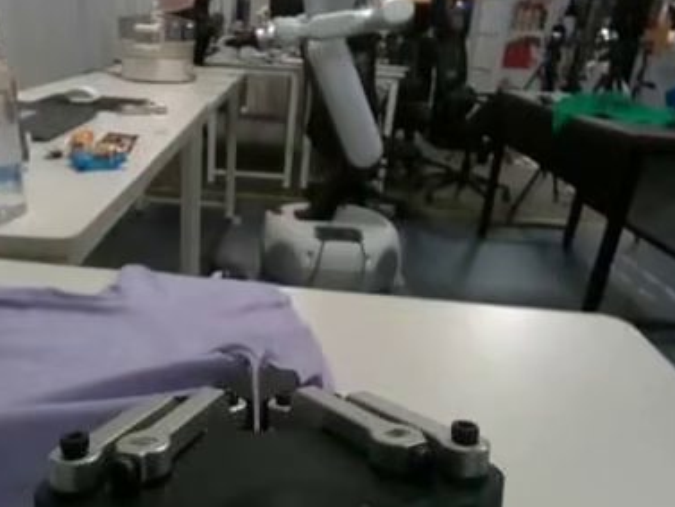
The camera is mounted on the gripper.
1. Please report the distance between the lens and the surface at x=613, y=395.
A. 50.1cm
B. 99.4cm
A. 50.1cm
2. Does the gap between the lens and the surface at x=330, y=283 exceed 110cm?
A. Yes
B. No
A. Yes
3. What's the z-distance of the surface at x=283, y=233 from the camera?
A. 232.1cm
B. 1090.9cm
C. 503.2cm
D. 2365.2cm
A. 232.1cm
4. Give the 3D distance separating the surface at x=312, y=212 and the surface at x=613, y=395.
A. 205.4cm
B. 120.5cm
A. 205.4cm
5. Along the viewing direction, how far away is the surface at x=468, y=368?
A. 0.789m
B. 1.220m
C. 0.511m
C. 0.511m
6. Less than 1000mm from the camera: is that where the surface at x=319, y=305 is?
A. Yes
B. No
A. Yes
